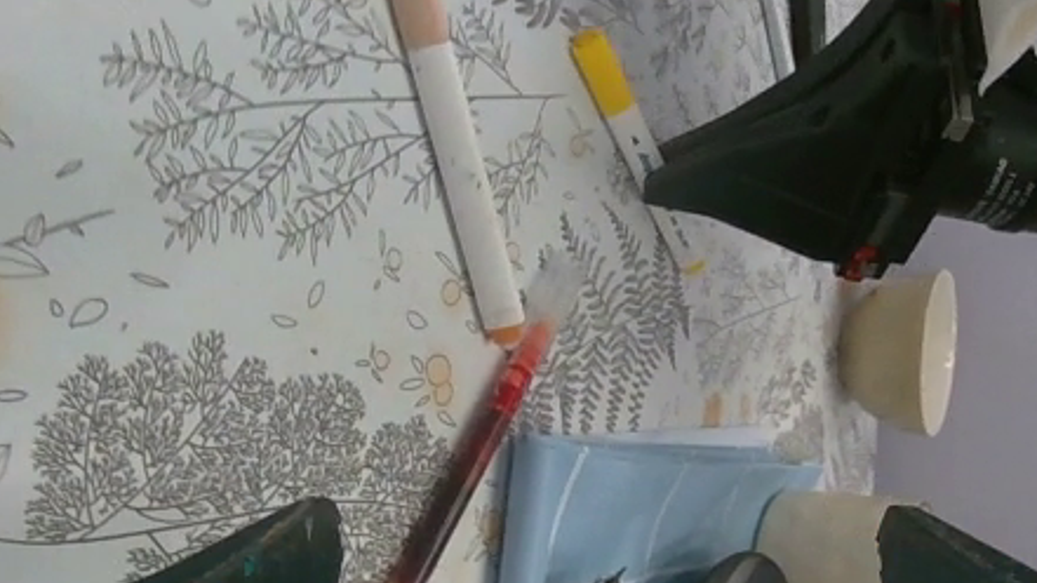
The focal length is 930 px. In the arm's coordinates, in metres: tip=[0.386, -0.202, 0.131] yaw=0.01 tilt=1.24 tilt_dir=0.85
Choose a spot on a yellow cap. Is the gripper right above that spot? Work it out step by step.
Yellow cap: at (596, 55)
Spot straight below the gripper: (157, 469)
Error right in the picture ≈ 0.170 m
Error up in the picture ≈ 0.128 m
Picture right, in the arm's axes = (cos(yaw), sin(yaw)) = (cos(0.01), sin(0.01)) = (1.000, 0.010)
Picture up, in the arm's axes = (-sin(yaw), cos(yaw)) = (-0.010, 1.000)
Move = error right × picture right + error up × picture up = 0.170 × (1.000, 0.010) + 0.128 × (-0.010, 1.000) = (0.169, 0.130) m
Goal = tip + move = (0.386, -0.202) + (0.169, 0.130) = (0.555, -0.072) m
Distance to move = √(0.169² + 0.130²) = 0.213 m
Lined up (within 0.02 m)? 0.213 ≥ 0.02, so no
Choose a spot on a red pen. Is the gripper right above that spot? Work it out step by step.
Red pen: at (553, 290)
Spot straight below the gripper: (157, 469)
Error right in the picture ≈ 0.144 m
Error up in the picture ≈ 0.043 m
Picture right, in the arm's axes = (cos(yaw), sin(yaw)) = (cos(0.01), sin(0.01)) = (1.000, 0.010)
Picture up, in the arm's axes = (-sin(yaw), cos(yaw)) = (-0.010, 1.000)
Move = error right × picture right + error up × picture up = 0.144 × (1.000, 0.010) + 0.043 × (-0.010, 1.000) = (0.144, 0.044) m
Goal = tip + move = (0.386, -0.202) + (0.144, 0.044) = (0.530, -0.158) m
Distance to move = √(0.144² + 0.044²) = 0.151 m
Lined up (within 0.02 m)? 0.151 ≥ 0.02, so no
